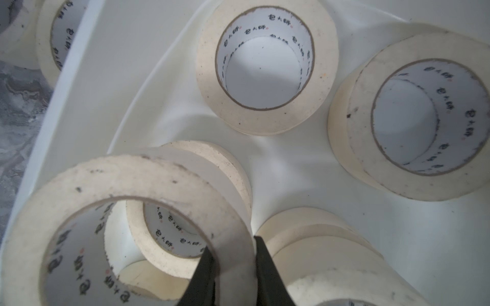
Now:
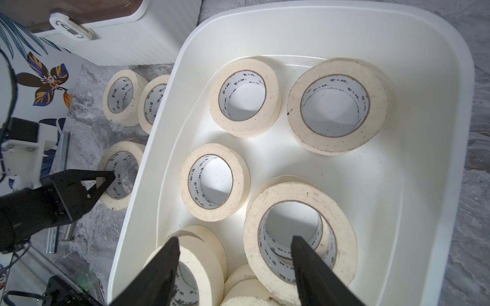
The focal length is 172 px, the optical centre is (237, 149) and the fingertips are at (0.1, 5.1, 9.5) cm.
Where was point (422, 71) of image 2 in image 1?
out of view
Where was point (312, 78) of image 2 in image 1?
[405, 58]
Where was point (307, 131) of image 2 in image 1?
[377, 156]
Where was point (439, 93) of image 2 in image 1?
out of view
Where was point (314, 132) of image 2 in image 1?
[387, 159]
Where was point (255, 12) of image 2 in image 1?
out of view
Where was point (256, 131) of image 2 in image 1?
[280, 132]
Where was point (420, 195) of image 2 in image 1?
out of view
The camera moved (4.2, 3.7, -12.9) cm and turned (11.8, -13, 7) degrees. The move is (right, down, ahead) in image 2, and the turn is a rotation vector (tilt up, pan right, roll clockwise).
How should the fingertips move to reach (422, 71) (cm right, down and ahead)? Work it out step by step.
Same point in image 1: out of view, so can't triangulate
Depth ≈ 18.0 cm
Right of the camera ≈ 19.6 cm
Down from the camera ≈ -7.7 cm
Offset = (right, down, depth) − fingertips = (19.6, -7.7, 18.0) − (0.1, 5.1, 9.5) = (19.5, -12.8, 8.5) cm
Between the fingers? no
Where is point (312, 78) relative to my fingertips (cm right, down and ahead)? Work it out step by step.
Same point in image 1: (405, 58)
Lens distortion: small
Without the rotation = (405, 58) rotated by (-11.8, 13, -7) degrees = (462, 56)
Disparity in x = 462 − 312 = 150 px
Pixels from centre = 462 − 237 = 225 px
Depth = (focal length × move right − pixels from centre × move ahead) ÷ disparity = (172 × 4.2 − 225 × (-12.9)) ÷ 150 = (722.4 − (-2902.5)) ÷ 150 = 3624.9 ÷ 150 = 24.2 cm
Right of the camera ≈ 10.7 cm
Down from the camera ≈ -9.4 cm
Offset = (right, down, depth) − fingertips = (10.7, -9.4, 24.2) − (0.1, 5.1, 9.5) = (10.6, -14.5, 14.7) cm
Between the fingers? no
